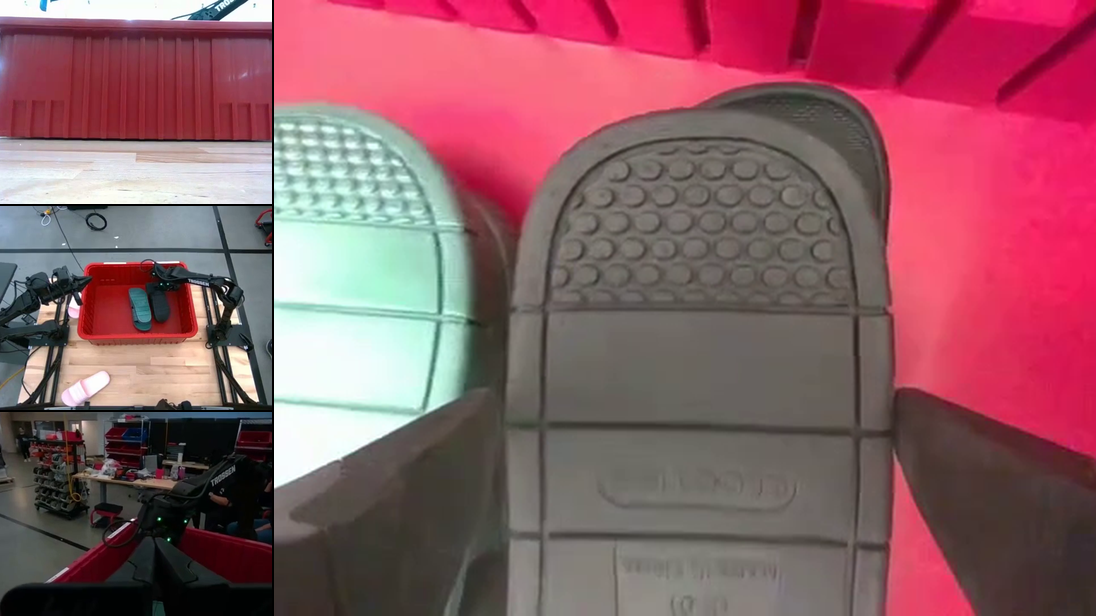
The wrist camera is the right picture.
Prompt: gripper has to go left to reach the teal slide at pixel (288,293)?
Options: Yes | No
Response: Yes

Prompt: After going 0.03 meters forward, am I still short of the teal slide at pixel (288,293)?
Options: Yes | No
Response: Yes

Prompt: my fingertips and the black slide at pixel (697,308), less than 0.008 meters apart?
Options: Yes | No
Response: No

